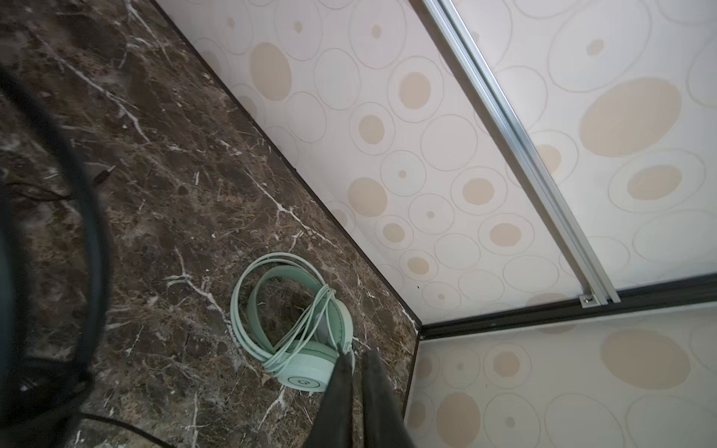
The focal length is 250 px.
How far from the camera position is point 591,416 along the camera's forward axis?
1.380 feet

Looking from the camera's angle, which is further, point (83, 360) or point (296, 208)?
point (296, 208)

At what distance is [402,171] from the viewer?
0.550m

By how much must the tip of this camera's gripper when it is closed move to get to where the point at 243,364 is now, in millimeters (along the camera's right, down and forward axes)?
(-177, 157, 296)

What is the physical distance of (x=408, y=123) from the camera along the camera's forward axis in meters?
0.491

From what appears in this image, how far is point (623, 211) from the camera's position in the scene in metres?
0.430

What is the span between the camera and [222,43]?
0.545 metres

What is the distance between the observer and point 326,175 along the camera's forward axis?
63.1 centimetres

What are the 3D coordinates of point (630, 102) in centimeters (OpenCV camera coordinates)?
(38.7, -15.9, 35.7)

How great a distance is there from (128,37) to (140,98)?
0.399 feet

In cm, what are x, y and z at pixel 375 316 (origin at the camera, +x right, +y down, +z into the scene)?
(4.4, 22.1, 62.4)

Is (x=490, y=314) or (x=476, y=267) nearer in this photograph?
(x=476, y=267)

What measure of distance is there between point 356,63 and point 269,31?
192 mm

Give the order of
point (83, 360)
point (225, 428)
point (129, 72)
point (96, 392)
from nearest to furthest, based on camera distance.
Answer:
point (83, 360)
point (96, 392)
point (225, 428)
point (129, 72)

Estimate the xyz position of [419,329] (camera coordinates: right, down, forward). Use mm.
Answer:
(178, 296, 734)

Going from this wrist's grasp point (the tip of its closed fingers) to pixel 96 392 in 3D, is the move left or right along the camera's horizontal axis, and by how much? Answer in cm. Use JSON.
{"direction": "left", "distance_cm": 29.2}

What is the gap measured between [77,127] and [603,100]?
0.757 metres

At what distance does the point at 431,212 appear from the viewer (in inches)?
22.64

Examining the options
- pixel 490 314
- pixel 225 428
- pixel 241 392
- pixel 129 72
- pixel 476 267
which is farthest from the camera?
pixel 490 314

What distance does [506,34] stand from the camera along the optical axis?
0.369m

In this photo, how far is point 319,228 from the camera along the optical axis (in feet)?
1.974

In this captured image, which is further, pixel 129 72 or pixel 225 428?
pixel 129 72

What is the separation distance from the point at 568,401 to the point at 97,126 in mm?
886

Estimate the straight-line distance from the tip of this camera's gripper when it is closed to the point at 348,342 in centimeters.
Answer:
35.9

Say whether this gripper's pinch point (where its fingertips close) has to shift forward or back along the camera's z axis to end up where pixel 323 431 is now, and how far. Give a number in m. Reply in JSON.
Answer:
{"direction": "back", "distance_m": 0.034}

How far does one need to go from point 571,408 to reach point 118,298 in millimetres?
728

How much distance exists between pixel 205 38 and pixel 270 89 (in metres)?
0.171
